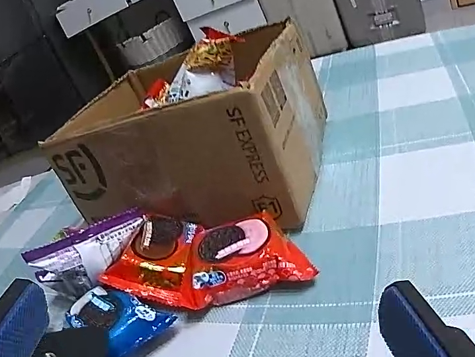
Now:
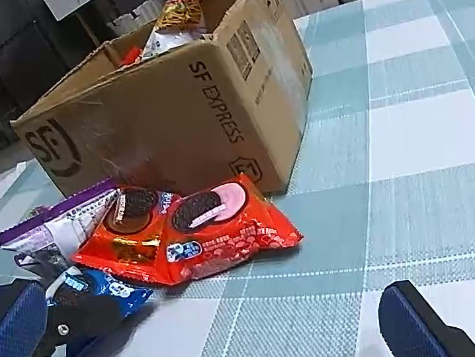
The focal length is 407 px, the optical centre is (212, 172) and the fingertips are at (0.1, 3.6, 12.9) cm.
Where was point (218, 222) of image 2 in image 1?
[242, 254]
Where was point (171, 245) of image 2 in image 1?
[196, 273]
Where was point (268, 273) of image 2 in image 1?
[285, 303]
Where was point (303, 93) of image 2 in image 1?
[319, 136]
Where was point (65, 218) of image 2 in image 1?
[93, 241]
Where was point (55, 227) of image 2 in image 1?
[83, 249]
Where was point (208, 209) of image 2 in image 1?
[233, 242]
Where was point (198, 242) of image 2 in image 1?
[222, 272]
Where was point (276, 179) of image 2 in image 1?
[294, 217]
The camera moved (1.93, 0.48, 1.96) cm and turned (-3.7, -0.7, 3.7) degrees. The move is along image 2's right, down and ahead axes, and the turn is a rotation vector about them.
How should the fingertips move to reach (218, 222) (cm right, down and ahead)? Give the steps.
In image 1: (242, 254)
Lens distortion: small
Without the rotation = (242, 254) rotated by (3.7, 0.7, -3.7) degrees = (251, 225)
Disparity in x = 251 - 218 = 33 px
Pixels from centre = 251 - 212 = 39 px
Depth = (focal length * move right - pixels from centre * move ahead) / disparity = (407 * 1.93 - 39 * 1.96) / 33 = (785.51 - 76.44) / 33 = 709.07 / 33 = 21.5 cm
Right of the camera = (x - centre x) * depth / focal length = (218 - 212) * 21.5 / 407 = 0.3 cm
Down from the camera = (y - centre y) * depth / focal length = (222 - 172) * 21.5 / 407 = 2.6 cm
From the fingertips = (right, down, depth) - fingertips = (0.3, 2.6, 21.5) - (0.1, 3.6, 12.9) = (0.2, -1.0, 8.6) cm
Is that point where the fingertips would close? no
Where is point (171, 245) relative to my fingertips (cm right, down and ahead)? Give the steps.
In image 1: (196, 273)
Lens distortion: small
Without the rotation = (196, 273) rotated by (3.7, 0.7, -3.7) degrees = (207, 246)
Disparity in x = 207 - 171 = 36 px
Pixels from centre = 207 - 212 = -5 px
Depth = (focal length * move right - pixels from centre * move ahead) / disparity = (407 * 1.93 - (-5) * 1.96) / 36 = (785.51 - (-9.8)) / 36 = 795.31 / 36 = 22.1 cm
Right of the camera = (x - centre x) * depth / focal length = (171 - 212) * 22.1 / 407 = -2.2 cm
Down from the camera = (y - centre y) * depth / focal length = (245 - 172) * 22.1 / 407 = 4.0 cm
From the fingertips = (right, down, depth) - fingertips = (-2.2, 4.0, 22.1) - (0.1, 3.6, 12.9) = (-2.3, 0.4, 9.2) cm
Is that point where the fingertips would close? no
